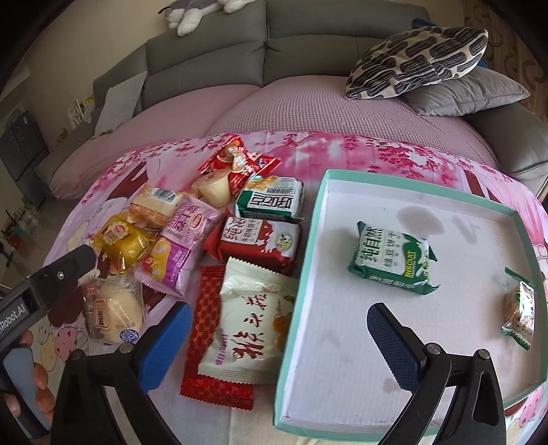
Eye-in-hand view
[request] Camera-to-spot at pixel column 401, row 268 range, in millimeters?
[reply] 138mm.
[request] Camera-to-spot at pixel column 396, row 195 range, in millimeters?
[reply] 207mm.
[request] Camera-to-spot at pixel column 339, row 374 range, in millimeters?
[reply] 125mm.
[request] Camera-to-spot at pixel column 217, row 161 range, in millimeters?
[reply] 248mm.
[request] Camera-to-spot at pixel column 278, row 341 range, in millimeters?
[reply] 130mm.
[request] Camera-to-spot at pixel column 119, row 156 range, in millimeters?
[reply] 513mm.
[request] Estimate depth: the spot at pixel column 231, row 383. Use millimeters.
[reply] 127mm.
